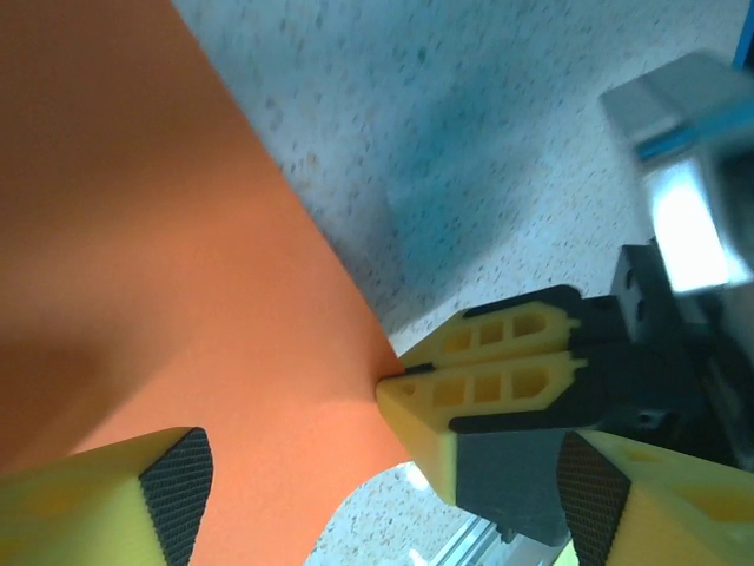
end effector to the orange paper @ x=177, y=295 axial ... 2.8cm
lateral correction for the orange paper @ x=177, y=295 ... left
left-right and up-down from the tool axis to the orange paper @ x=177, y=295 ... 5.0cm left, then 2.0cm up
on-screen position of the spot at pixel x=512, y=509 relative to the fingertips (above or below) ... below
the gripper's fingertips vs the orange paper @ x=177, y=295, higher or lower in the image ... lower
